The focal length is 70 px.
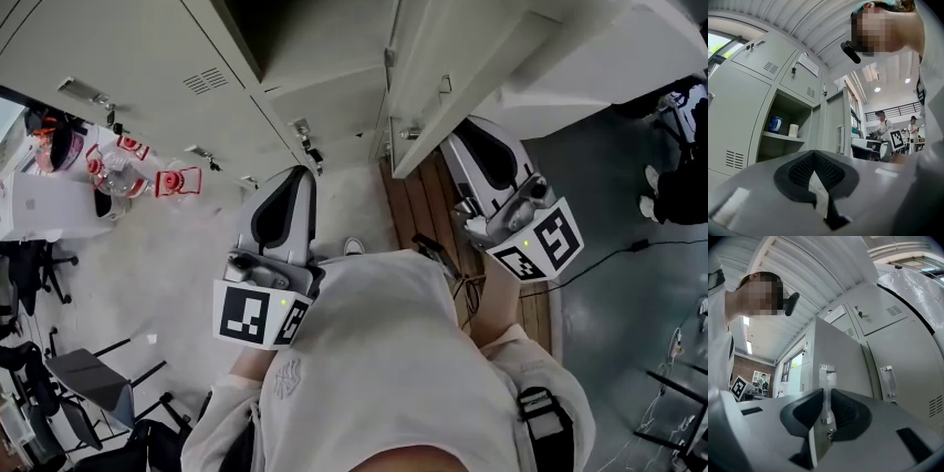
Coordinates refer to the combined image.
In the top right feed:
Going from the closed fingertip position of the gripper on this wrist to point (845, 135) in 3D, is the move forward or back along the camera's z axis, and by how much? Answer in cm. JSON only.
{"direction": "forward", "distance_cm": 10.9}

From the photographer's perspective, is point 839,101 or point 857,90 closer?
point 839,101

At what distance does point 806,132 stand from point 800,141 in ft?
0.223

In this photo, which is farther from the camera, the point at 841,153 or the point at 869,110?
the point at 869,110

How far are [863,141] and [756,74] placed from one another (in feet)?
1.635

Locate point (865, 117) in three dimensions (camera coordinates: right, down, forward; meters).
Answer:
(3.750, -0.059, 6.397)

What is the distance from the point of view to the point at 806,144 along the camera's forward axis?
39.5 centimetres

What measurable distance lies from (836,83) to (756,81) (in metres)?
2.330

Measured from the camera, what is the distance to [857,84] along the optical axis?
16.298 feet

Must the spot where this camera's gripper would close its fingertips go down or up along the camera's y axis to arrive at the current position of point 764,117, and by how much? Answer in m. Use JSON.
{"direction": "up", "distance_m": 0.052}

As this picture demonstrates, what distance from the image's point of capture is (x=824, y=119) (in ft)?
1.059

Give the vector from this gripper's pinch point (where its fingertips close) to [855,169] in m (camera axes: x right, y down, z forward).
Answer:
(0.037, -0.004, -0.055)

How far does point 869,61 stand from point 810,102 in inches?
65.81

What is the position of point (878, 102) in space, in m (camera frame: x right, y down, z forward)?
(4.525, -1.316, 5.267)

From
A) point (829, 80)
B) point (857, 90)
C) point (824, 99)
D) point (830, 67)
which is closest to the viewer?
point (824, 99)

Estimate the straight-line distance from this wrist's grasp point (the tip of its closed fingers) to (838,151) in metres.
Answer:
0.142

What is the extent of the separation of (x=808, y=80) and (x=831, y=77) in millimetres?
1454

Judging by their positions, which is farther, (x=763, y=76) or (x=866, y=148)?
(x=763, y=76)

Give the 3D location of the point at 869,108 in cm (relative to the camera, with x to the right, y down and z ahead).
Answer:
(420.5, -84.2, 627.0)

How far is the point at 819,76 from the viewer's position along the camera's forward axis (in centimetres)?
57.6

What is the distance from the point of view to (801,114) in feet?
1.717

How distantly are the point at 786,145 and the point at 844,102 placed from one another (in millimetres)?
595

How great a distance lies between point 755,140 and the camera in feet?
0.566

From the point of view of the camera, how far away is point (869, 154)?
0.199 meters

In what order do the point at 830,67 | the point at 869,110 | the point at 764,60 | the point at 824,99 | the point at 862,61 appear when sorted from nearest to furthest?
the point at 764,60 < the point at 824,99 < the point at 862,61 < the point at 830,67 < the point at 869,110

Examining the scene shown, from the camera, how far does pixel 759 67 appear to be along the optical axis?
0.196 metres

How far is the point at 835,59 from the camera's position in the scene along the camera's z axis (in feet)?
4.610
